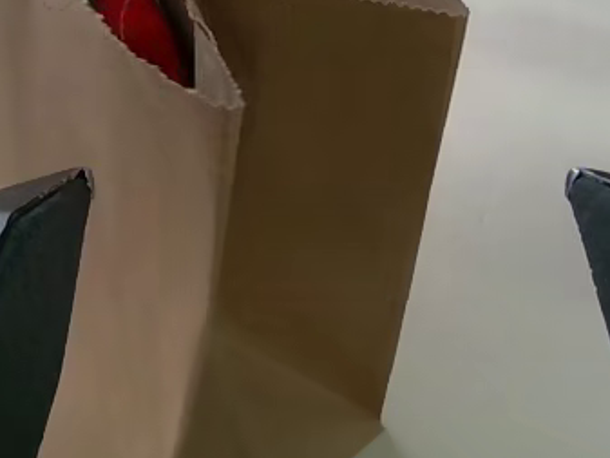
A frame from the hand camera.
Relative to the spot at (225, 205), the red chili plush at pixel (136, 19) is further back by 0.067 metres.
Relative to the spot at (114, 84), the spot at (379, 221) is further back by 0.035 metres.
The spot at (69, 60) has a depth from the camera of 0.141 metres.
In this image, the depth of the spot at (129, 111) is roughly 0.130 metres.
